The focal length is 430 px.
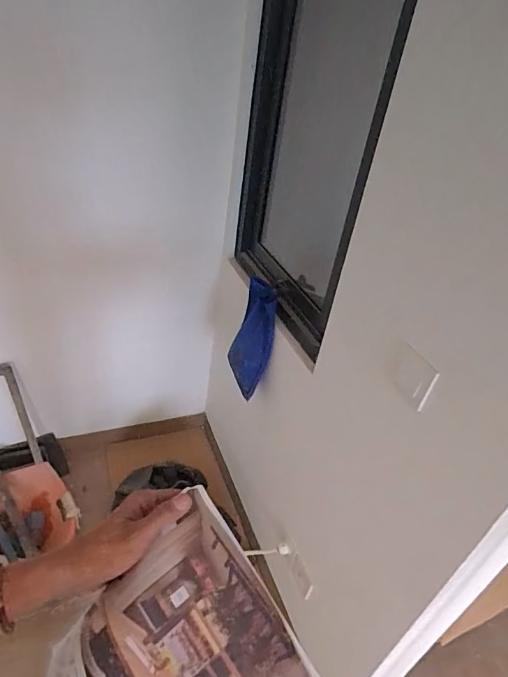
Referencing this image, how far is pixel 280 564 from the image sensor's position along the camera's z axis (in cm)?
126.0

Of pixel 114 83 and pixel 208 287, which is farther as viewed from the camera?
pixel 208 287

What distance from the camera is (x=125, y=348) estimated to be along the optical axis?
1.717m

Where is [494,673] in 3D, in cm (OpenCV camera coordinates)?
(72.7, 101.2, 128.8)

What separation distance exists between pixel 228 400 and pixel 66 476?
0.744 meters

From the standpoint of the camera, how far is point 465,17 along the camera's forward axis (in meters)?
0.644

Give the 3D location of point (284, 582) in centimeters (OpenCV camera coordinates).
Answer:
(8.8, 70.8, 123.5)

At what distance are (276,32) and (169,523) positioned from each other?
115.3 cm

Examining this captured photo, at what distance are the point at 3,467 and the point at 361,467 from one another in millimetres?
1342

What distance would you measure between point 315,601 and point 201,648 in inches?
36.87

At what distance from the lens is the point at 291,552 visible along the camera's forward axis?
1248mm

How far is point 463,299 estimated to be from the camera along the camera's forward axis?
34.76 inches

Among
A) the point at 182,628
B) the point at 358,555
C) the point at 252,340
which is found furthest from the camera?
the point at 252,340

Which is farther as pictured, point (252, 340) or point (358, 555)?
point (252, 340)

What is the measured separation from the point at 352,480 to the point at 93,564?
82.2 centimetres

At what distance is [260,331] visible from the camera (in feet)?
4.082

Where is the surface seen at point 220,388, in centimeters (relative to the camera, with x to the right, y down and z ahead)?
(-15.2, 22.4, 190.9)

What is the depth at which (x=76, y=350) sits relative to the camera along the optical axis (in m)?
1.643

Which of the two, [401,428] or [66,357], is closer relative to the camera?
[401,428]

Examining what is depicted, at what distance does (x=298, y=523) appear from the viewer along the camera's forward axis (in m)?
1.247

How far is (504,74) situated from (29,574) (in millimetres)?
951

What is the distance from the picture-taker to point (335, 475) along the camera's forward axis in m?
1.133

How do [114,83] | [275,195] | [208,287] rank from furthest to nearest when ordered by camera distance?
[208,287], [275,195], [114,83]
